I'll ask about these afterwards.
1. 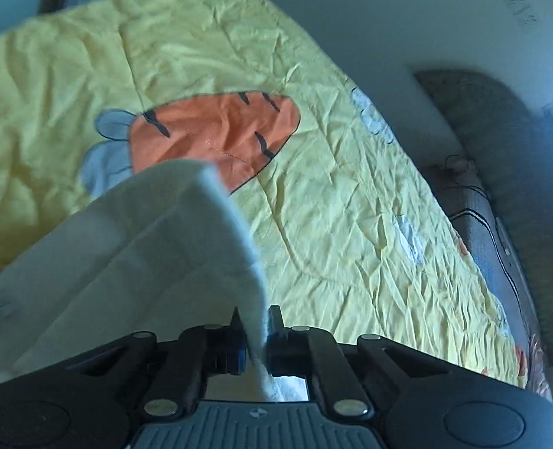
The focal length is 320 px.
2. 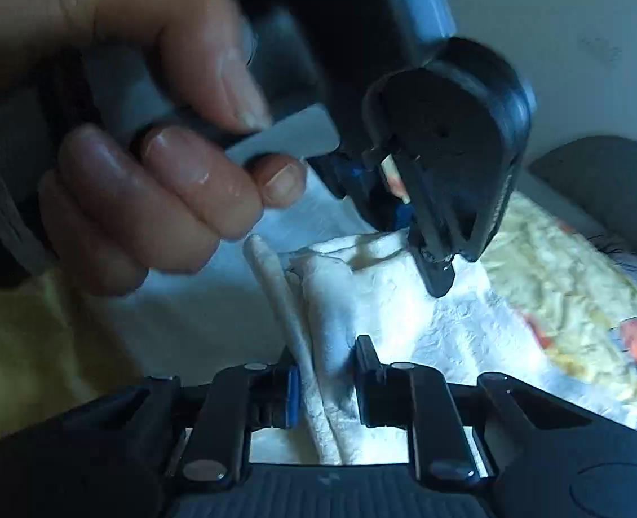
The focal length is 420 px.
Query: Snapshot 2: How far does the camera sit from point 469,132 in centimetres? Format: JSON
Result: {"estimate_cm": 10.0}
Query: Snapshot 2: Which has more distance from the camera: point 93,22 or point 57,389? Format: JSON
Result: {"estimate": "point 57,389"}
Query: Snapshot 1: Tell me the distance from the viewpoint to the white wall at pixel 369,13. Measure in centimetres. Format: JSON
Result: {"estimate_cm": 93.9}
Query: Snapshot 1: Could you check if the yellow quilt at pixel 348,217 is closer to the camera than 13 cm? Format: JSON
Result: {"estimate": false}
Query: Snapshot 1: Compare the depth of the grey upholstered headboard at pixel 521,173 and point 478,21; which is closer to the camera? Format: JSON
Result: {"estimate": "point 478,21"}
